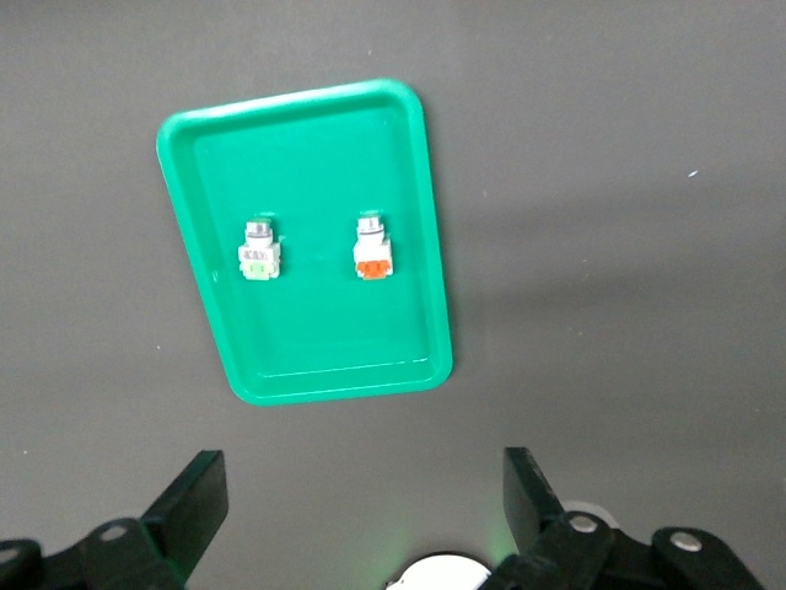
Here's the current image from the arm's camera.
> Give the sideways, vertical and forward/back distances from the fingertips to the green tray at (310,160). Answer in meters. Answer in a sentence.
0.080 m left, 0.177 m up and 0.342 m forward to get there.
